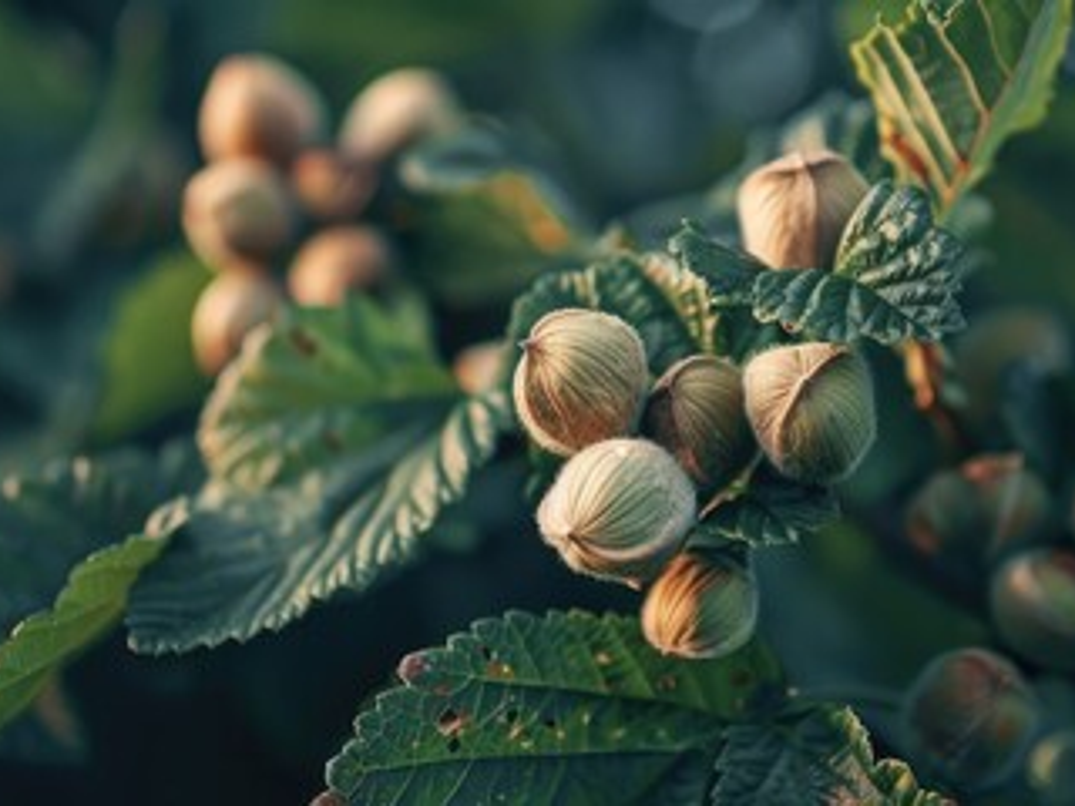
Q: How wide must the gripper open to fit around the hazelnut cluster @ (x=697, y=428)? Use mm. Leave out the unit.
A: 37
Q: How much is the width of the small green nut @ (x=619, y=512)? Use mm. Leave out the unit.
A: 16
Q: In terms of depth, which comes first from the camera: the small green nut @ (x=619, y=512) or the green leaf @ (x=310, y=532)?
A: small green nut
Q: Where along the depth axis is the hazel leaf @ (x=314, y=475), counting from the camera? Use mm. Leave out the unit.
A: 389
